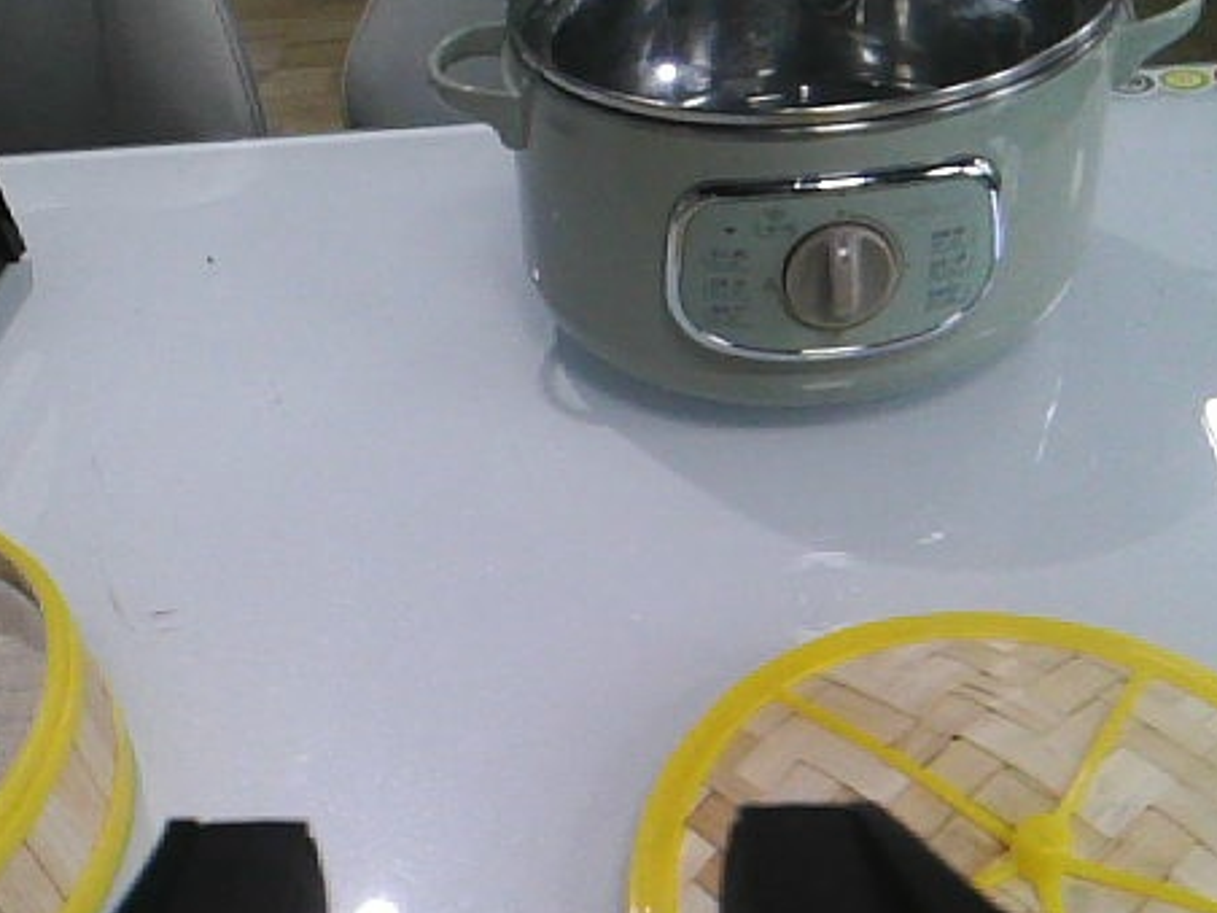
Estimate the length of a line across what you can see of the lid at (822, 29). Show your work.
Physical size ≈ 22.1 cm
Edges: (512, 29), (1105, 29)
Apparent size = 1105 - 512 = 593 px
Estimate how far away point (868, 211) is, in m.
0.47
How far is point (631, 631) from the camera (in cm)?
49.1
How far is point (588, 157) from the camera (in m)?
0.51
